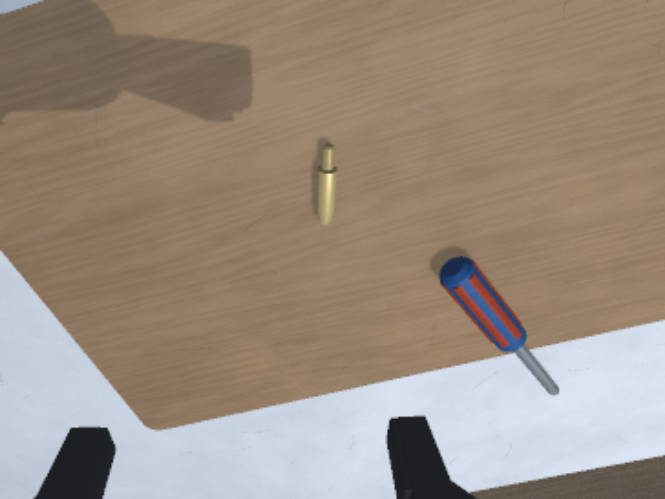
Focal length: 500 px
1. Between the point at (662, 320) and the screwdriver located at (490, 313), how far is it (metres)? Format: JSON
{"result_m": 0.123}
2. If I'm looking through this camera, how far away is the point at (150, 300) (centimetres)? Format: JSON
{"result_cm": 25.9}
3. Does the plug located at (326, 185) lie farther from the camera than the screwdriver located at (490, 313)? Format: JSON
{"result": false}
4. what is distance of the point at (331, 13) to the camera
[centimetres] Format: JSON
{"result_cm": 18.8}
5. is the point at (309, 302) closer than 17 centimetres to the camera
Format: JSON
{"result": false}
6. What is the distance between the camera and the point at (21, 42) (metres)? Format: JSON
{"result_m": 0.182}
